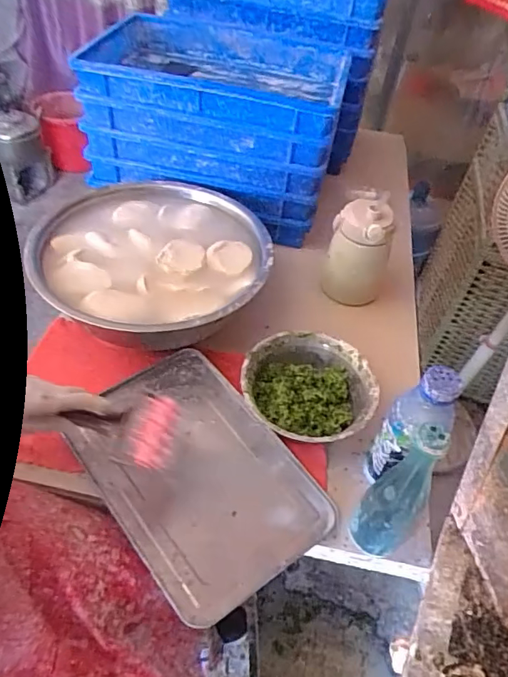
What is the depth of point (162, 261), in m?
0.782
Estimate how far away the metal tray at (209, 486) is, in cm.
64.3
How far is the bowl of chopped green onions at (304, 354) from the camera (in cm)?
71.0
